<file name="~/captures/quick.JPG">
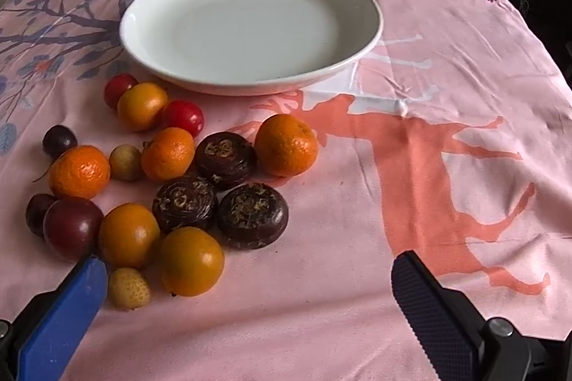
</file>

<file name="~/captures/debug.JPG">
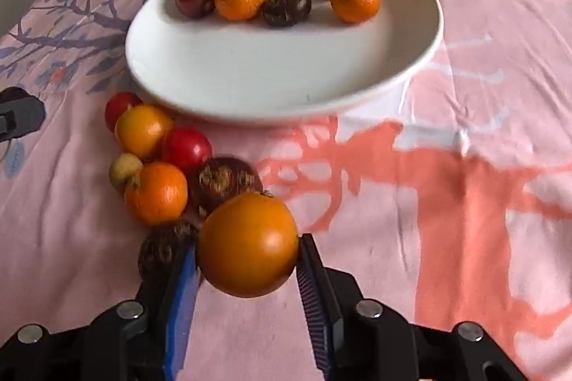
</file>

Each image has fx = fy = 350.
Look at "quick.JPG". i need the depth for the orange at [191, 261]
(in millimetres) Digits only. 168
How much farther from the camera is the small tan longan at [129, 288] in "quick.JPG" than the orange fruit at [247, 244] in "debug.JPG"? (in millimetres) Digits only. 62
